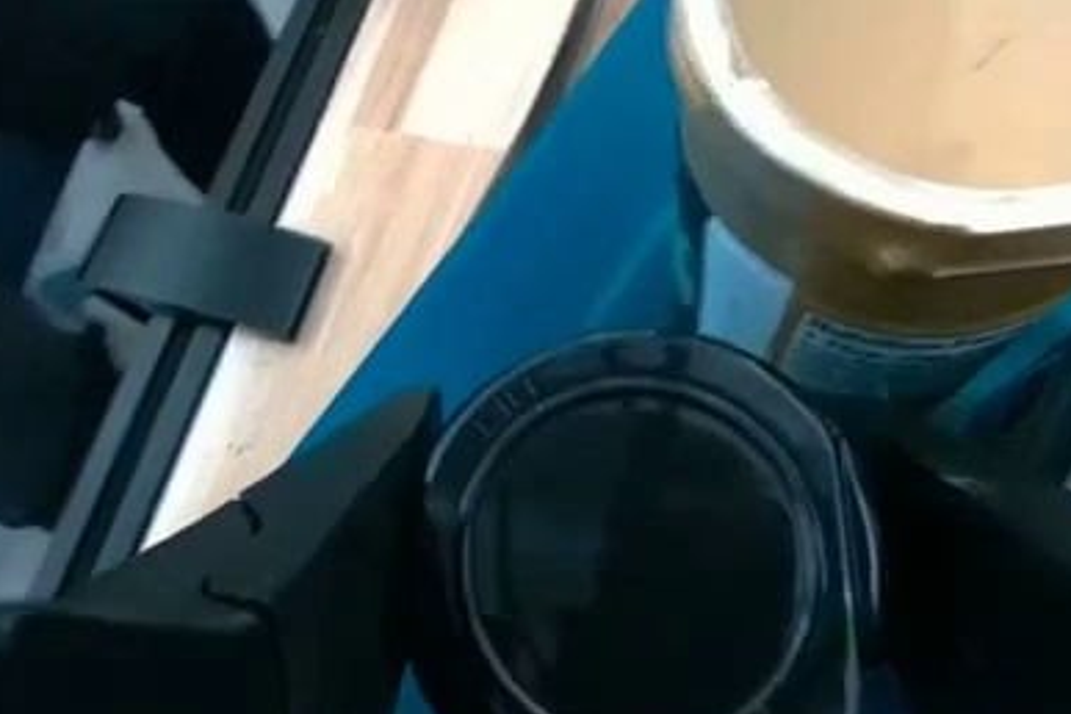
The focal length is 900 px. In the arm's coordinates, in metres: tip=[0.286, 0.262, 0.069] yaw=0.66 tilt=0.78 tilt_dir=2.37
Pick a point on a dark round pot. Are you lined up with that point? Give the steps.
Dark round pot: at (637, 563)
Where the gripper would land, going straight down: (641, 428)
Gap right in the image: about 0.000 m
Gap up in the image: about -0.019 m
Image right, in the arm's axes = (cos(yaw), sin(yaw)) = (cos(0.66), sin(0.66)) = (0.790, 0.613)
Image up, in the arm's axes = (-sin(yaw), cos(yaw)) = (-0.613, 0.790)
Move = gap right * image right + gap up * image up = 0.000 * (0.790, 0.613) + (-0.019) * (-0.613, 0.790) = (0.012, -0.015) m
New position = tip + move = (0.286, 0.262) + (0.012, -0.015) = (0.298, 0.247) m
Distance to move = sqrt(0.012^2 + (-0.015)^2) = 0.019 m
Lined up (within 0.02 m)? 0.019 < 0.02, so yes
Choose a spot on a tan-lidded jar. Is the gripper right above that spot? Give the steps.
Tan-lidded jar: at (972, 9)
Where the gripper would land, going straight down: (641, 428)
Gap right in the image: about 0.036 m
Gap up in the image: about 0.033 m
Image right, in the arm's axes = (cos(yaw), sin(yaw)) = (cos(0.66), sin(0.66)) = (0.790, 0.613)
Image up, in the arm's axes = (-sin(yaw), cos(yaw)) = (-0.613, 0.790)
Move = gap right * image right + gap up * image up = 0.036 * (0.790, 0.613) + 0.033 * (-0.613, 0.790) = (0.008, 0.048) m
New position = tip + move = (0.286, 0.262) + (0.008, 0.048) = (0.294, 0.310) m
Distance to move = sqrt(0.008^2 + 0.048^2) = 0.049 m
Lined up (within 0.02 m)? 0.049 >= 0.02, so no
